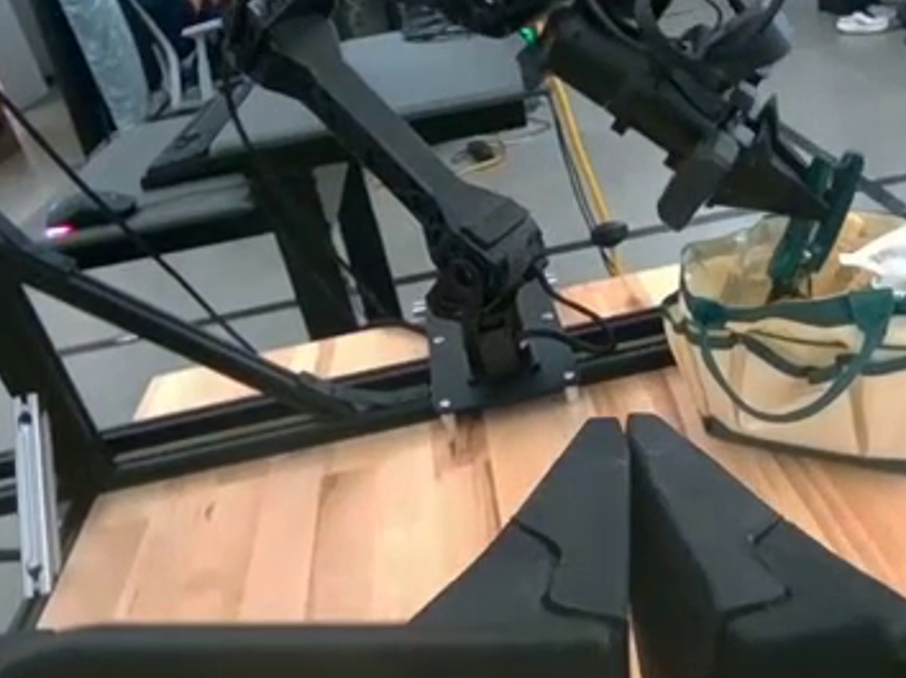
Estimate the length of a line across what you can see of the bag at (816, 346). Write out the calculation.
Physical span ≈ 15.8 cm
Opposite edges: (797, 452), (837, 230)
Apparent span = sqrt((837 - 797)^2 + (452 - 230)^2) = 226 px
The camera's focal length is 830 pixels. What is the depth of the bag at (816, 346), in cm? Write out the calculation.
Depth = focal length * physical span / apparent span = 830 * 15.8 / 226 = 58.0 cm
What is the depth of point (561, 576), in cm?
6.3
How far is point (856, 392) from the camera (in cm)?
53.7
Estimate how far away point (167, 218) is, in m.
1.104
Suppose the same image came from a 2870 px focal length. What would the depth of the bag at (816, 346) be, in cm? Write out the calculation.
Depth = focal length * physical span / apparent span = 2870 * 15.8 / 226 = 200.6 cm
